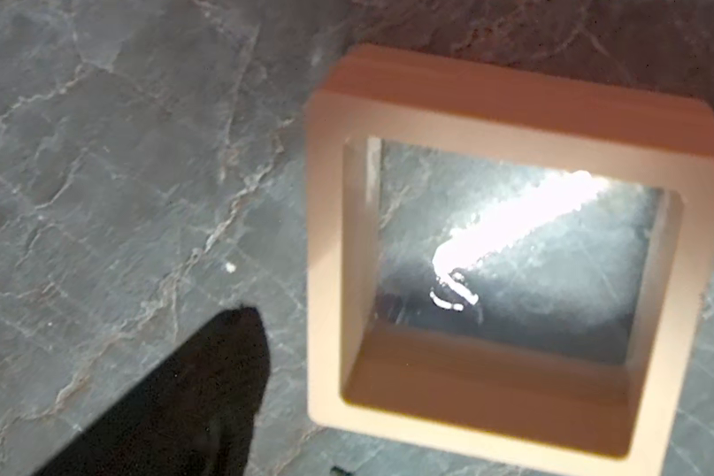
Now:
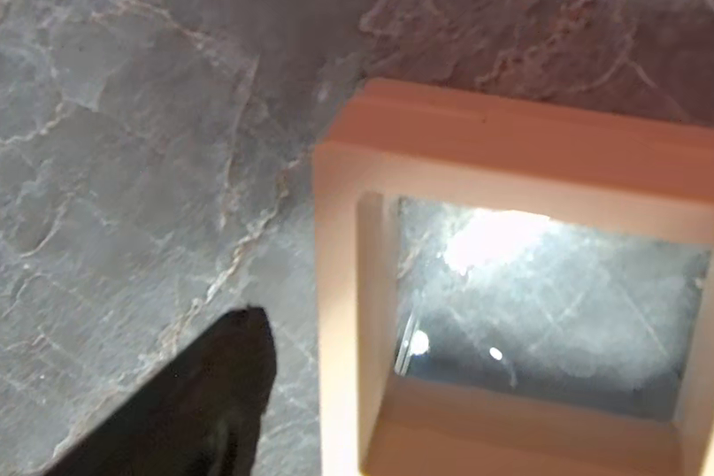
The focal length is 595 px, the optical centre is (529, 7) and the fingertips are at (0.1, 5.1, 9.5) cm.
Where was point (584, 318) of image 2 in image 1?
[545, 266]
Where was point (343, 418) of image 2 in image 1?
[327, 355]
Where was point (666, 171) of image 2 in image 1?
[611, 121]
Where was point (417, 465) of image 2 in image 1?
[392, 394]
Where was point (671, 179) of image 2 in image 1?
[618, 128]
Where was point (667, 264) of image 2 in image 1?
[618, 217]
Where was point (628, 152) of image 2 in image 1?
[580, 106]
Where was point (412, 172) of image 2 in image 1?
[391, 119]
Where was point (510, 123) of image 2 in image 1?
[480, 79]
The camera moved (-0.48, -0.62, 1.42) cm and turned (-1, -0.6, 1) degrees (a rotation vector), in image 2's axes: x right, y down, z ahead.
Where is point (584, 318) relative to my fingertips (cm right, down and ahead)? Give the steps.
Same point in image 1: (545, 266)
Lens distortion: small
Without the rotation = (545, 266) rotated by (1, 0.6, -1) degrees = (555, 253)
Shift in y = 253 - 318 = -65 px
Pixels from centre = 253 - 7 = 246 px
Depth = (focal length · move down - pixels from centre · move ahead) / shift = (595 · (-0.62) - 246 · 1.42) / (-65) = (-368.9 - 349.32) / (-65) = -718.22 / (-65) = 11.0 cm
Right of the camera ≈ 1.0 cm
Down from the camera ≈ 5.4 cm
From the fingertips = (right, down, depth) - fingertips = (1.0, 5.4, 11.0) - (0.1, 5.1, 9.5) = (0.9, 0.3, 1.5) cm
Between the fingers? maybe
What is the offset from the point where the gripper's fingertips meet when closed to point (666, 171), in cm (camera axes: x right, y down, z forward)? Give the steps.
Same point in image 1: (611, 121)
Lens distortion: small
Without the rotation = (611, 121) rotated by (1, 0.6, -1) degrees = (619, 109)
Shift in y = 109 - 171 = -62 px
Pixels from centre = 109 - 7 = 102 px
Depth = (focal length · move down - pixels from centre · move ahead) / shift = (595 · (-0.62) - 102 · 1.42) / (-62) = (-368.9 - 144.84) / (-62) = -513.74 / (-62) = 8.3 cm
Right of the camera ≈ 1.9 cm
Down from the camera ≈ 2.1 cm
From the fingertips = (right, down, depth) - fingertips = (1.9, 2.1, 8.3) - (0.1, 5.1, 9.5) = (1.8, -3.0, -1.2) cm
Between the fingers? no
